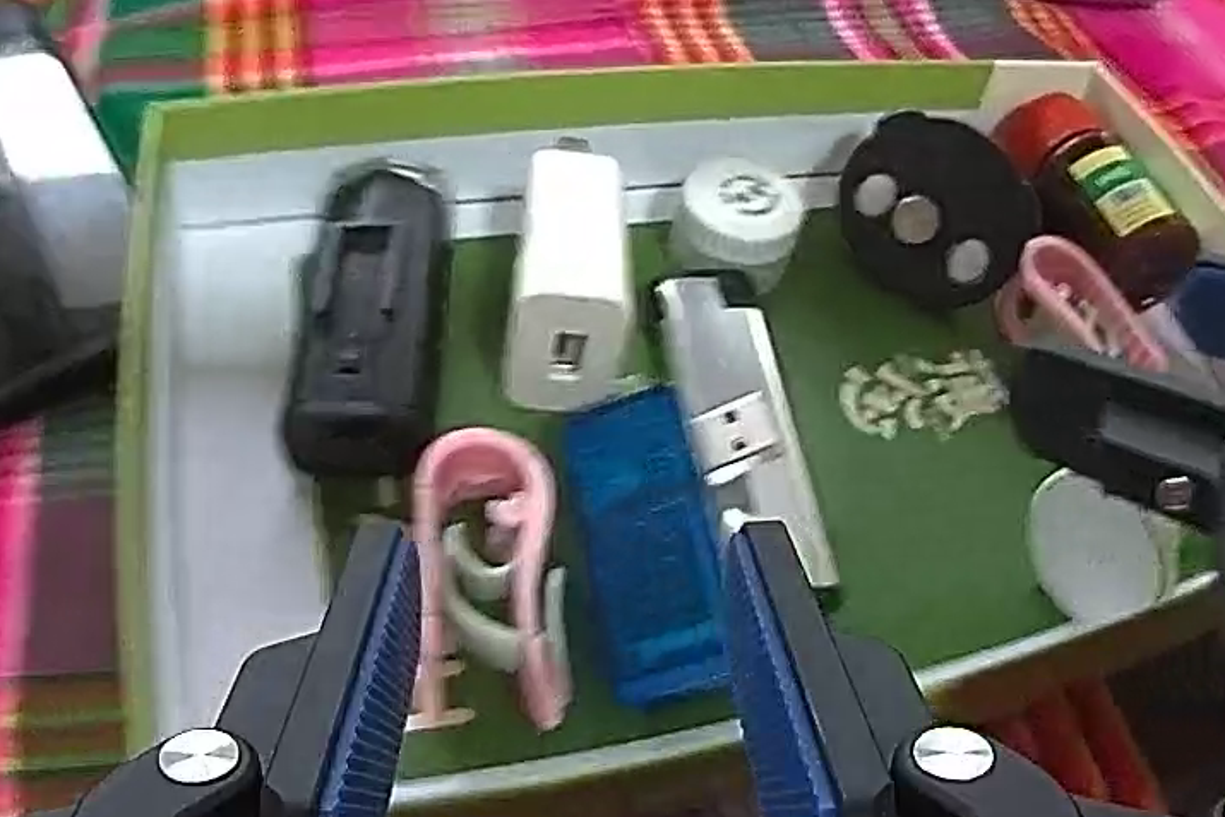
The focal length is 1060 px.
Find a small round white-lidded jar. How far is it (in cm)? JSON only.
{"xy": [742, 223], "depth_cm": 22.0}
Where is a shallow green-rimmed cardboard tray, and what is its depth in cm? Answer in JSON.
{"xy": [146, 317], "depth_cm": 17.4}
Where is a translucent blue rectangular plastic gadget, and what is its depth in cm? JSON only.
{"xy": [639, 557], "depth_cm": 16.7}
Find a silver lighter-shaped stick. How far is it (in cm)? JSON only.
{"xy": [739, 386], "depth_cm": 20.0}
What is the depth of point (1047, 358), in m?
0.14
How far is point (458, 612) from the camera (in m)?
0.16
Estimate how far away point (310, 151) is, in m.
0.22
